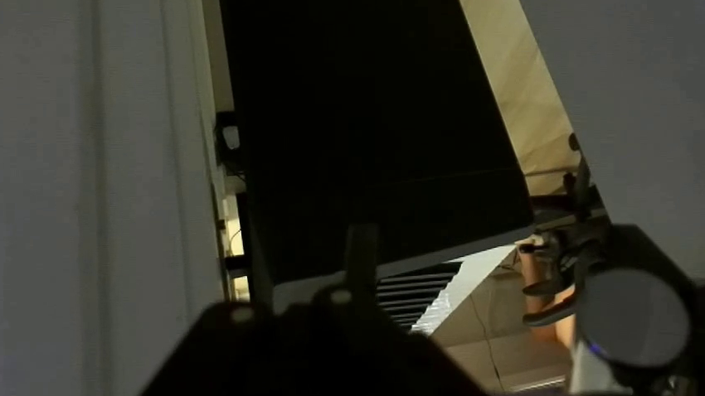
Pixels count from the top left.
measured depth of point (108, 363) - 230 mm
point (542, 293) camera depth - 2344 mm
the large dark panel at (367, 83) depth (from camera) - 640 mm
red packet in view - false
